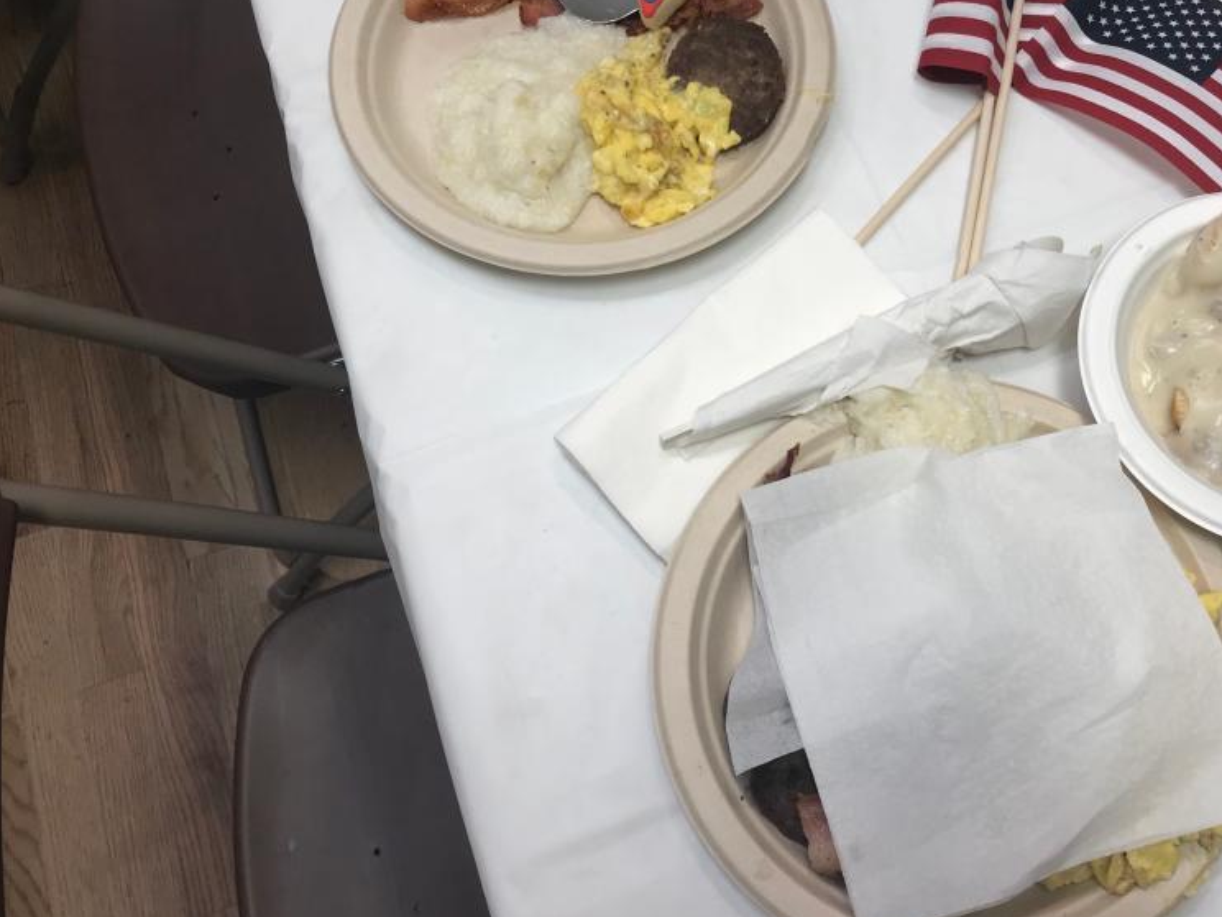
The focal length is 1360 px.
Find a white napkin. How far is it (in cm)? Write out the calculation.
Location: (996, 669)
Opposite edges: (803, 477), (1158, 837)
Span in pixels = sqrt((1158 - 803)**2 + (837 - 477)**2) = 506 px
Real span ~ 18.0 cm
Depth = focal length * real span / span in pixels = 1360 * 18.0 / 506 = 48.4 cm
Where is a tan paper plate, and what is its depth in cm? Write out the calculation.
Location: (422, 53)
Opposite edges: (329, 68), (817, 137)
Span in pixels = sqrt((817 - 329)**2 + (137 - 68)**2) = 493 px
Real span ~ 22.3 cm
Depth = focal length * real span / span in pixels = 1360 * 22.3 / 493 = 61.5 cm
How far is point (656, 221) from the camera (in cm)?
60.4
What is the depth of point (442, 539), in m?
0.552
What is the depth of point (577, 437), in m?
0.552
